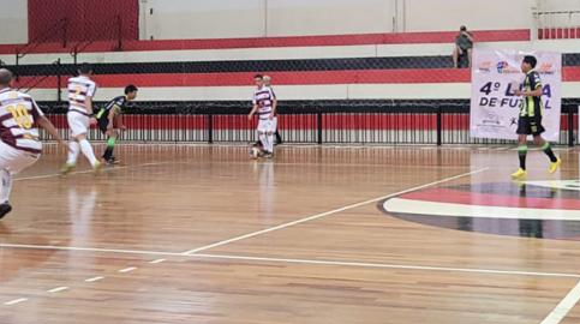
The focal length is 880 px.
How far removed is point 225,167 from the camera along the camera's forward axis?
1571cm

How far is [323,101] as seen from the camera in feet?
82.6

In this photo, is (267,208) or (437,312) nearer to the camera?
(437,312)

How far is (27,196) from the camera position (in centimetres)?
1140

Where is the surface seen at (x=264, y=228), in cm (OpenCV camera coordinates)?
(-23, 61, 822)

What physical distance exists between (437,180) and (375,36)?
1370 cm

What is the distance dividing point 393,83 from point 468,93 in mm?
2210

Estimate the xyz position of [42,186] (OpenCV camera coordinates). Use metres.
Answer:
(-3.44, 0.33, 12.67)

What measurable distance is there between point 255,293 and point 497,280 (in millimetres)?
1559

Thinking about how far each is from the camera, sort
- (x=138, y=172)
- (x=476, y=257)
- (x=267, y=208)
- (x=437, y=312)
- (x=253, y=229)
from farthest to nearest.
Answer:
(x=138, y=172), (x=267, y=208), (x=253, y=229), (x=476, y=257), (x=437, y=312)

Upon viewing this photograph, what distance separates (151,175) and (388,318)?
9812mm

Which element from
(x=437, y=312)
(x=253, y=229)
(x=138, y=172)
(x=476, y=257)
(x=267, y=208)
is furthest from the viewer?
(x=138, y=172)

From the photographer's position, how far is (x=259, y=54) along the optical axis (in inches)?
1053

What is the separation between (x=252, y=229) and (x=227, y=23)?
66.8 feet

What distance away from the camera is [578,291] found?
207 inches

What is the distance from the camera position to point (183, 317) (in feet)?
16.2

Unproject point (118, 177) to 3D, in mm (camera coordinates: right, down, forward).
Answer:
(-2670, 219, 14054)

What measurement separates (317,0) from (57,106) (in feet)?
27.4

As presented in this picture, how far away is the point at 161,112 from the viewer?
82.9 feet

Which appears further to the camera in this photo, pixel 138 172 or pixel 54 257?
pixel 138 172

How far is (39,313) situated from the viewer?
16.8 feet

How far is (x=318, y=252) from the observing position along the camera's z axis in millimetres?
6870

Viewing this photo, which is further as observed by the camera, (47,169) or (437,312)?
(47,169)
